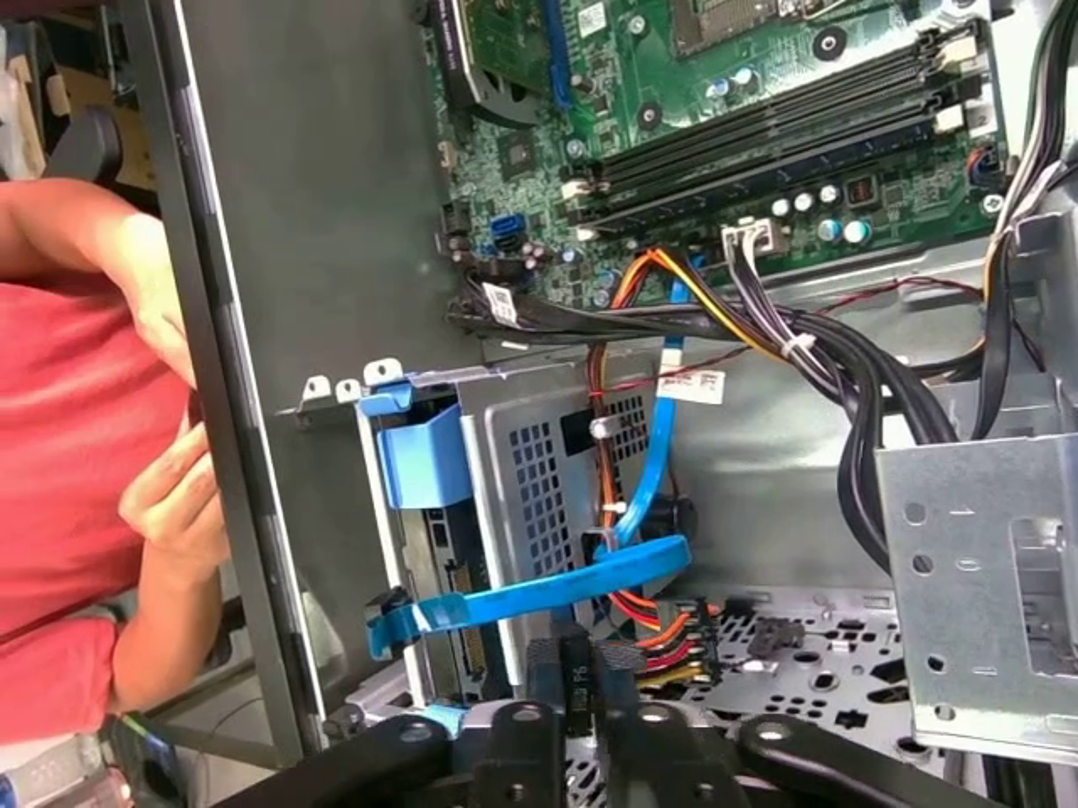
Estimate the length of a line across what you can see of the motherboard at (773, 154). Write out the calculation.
Physical size: about 25.4 cm
Endpoints: (438, 154), (1006, 154)
Size in pixels = 1006 - 438 = 568 px
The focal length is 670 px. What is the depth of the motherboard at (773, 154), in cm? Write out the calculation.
Distance from the camera = focal length * physical size / size in pixels = 670 * 25.4 / 568 = 30.0 cm
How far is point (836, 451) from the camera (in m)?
0.288
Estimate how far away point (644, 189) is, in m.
0.295
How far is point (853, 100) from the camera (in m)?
0.244
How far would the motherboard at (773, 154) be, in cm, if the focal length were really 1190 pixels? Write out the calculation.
Distance from the camera = focal length * physical size / size in pixels = 1190 * 25.4 / 568 = 53.2 cm
